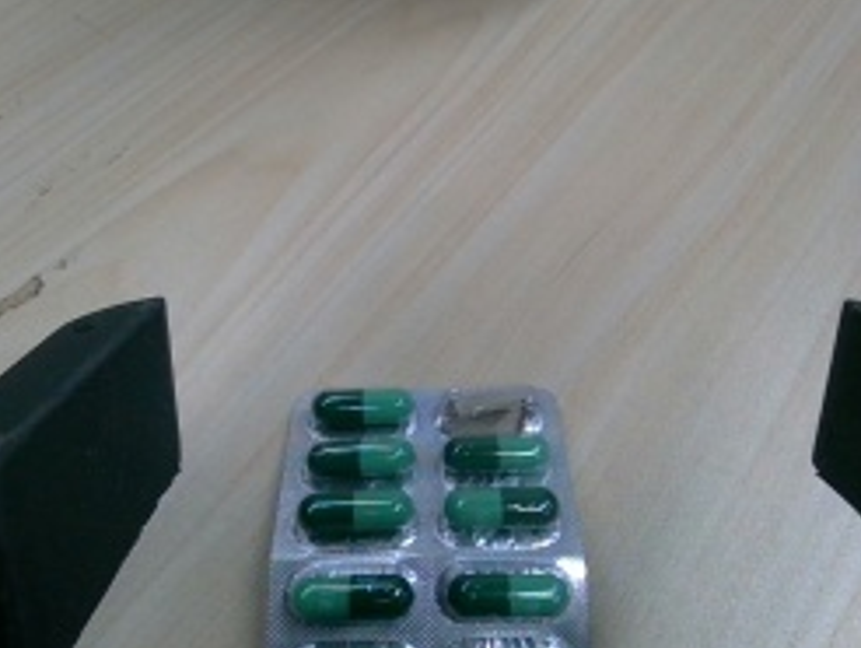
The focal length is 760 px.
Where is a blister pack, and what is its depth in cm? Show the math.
Pixel: (428, 555)
Edges: (274, 544), (582, 544)
Size in pixels = 582 - 274 = 308 px
True size ~ 5.9 cm
Depth = focal length * true size / size in pixels = 760 * 5.9 / 308 = 14.6 cm
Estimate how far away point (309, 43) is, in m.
0.232
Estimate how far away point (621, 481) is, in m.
0.161
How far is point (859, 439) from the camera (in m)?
0.075
